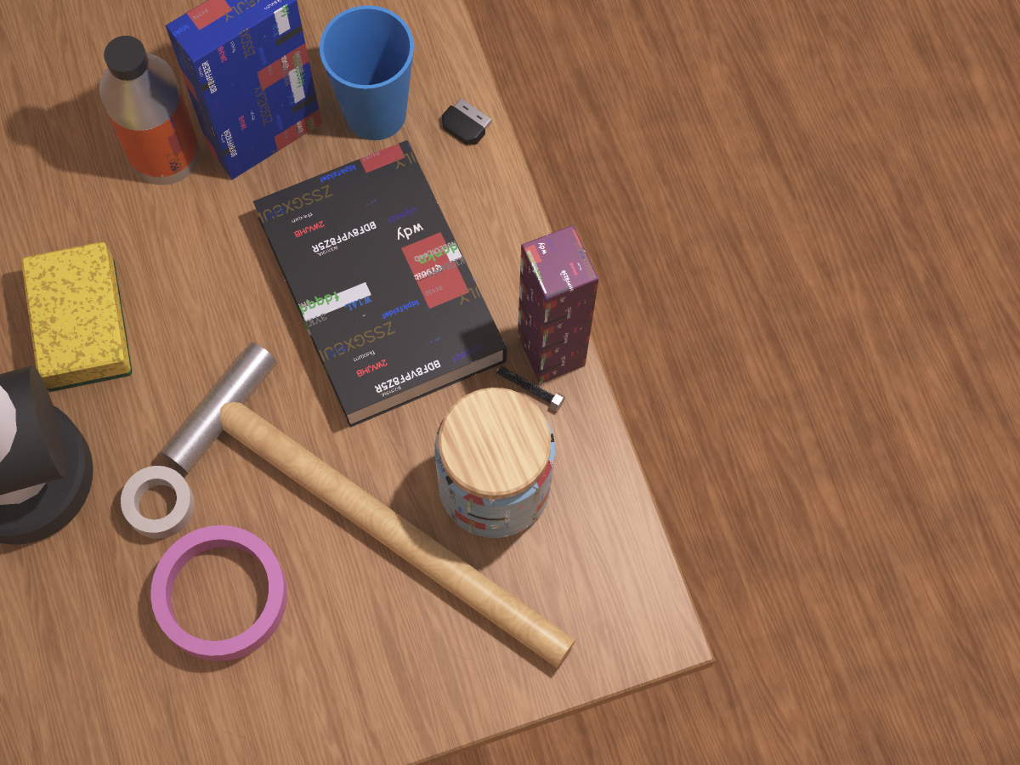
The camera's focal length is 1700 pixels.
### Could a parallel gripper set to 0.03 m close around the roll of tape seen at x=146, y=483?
No

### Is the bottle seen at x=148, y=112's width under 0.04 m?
No

